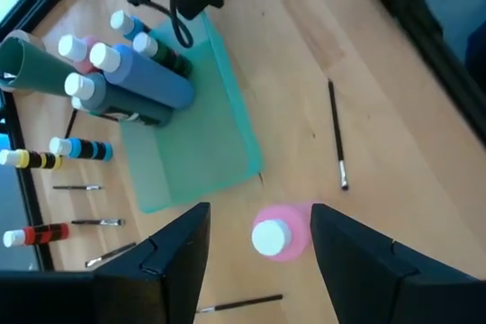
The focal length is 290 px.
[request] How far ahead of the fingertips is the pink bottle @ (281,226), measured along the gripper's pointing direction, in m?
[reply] 0.101m
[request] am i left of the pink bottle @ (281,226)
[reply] yes
